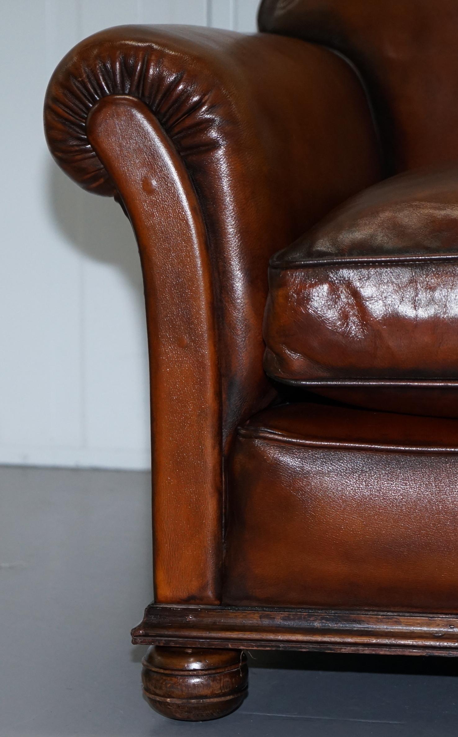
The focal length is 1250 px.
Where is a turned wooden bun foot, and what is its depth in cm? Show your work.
Location: (195, 681)
Edges: (142, 679), (247, 684)
Apparent size = √((247 - 142)² + (684 - 679)²) = 105 px
Actual size ≈ 9.5 cm
Distance = focal length · actual size / apparent size = 1250 · 9.5 / 105 = 113.1 cm
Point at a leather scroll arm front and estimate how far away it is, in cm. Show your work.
Location: (226, 212)
Edges: (195, 601), (213, 31)
Apparent size = √((213 - 195)² + (601 - 31)²) = 570 px
Actual size ≈ 50.7 cm
Distance = focal length · actual size / apparent size = 1250 · 50.7 / 570 = 111.2 cm
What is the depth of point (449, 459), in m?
1.067
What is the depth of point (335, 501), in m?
1.079
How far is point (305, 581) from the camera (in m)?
1.094
